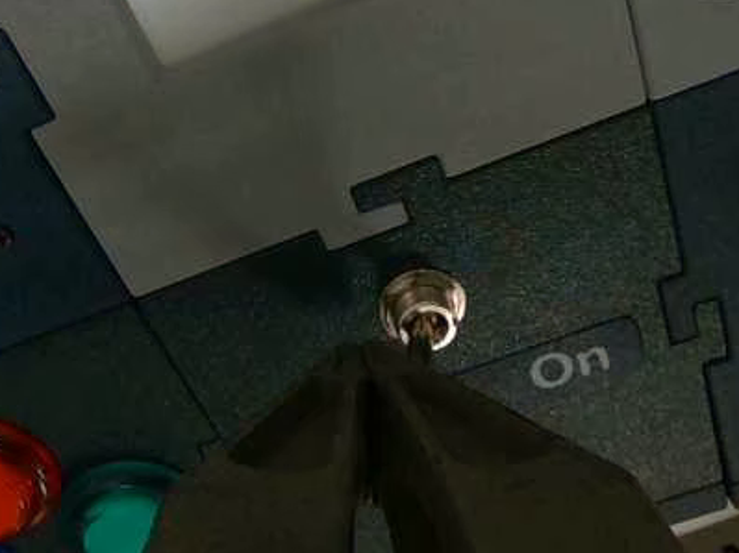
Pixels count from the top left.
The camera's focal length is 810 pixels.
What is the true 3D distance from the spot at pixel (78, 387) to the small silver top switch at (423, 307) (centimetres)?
Estimated: 6.9cm.
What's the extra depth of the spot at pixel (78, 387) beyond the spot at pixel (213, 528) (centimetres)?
It's 8.0cm farther away.
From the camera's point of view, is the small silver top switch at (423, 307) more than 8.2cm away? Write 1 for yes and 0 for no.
1
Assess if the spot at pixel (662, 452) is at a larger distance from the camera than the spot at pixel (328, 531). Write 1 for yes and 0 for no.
1
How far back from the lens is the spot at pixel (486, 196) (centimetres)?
That's 14.6cm.
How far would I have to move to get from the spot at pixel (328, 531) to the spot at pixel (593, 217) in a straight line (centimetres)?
~9.4cm
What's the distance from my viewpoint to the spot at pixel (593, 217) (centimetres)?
Somewhere near 15.1cm.
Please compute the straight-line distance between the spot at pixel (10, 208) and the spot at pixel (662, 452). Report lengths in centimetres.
roughly 14.5cm
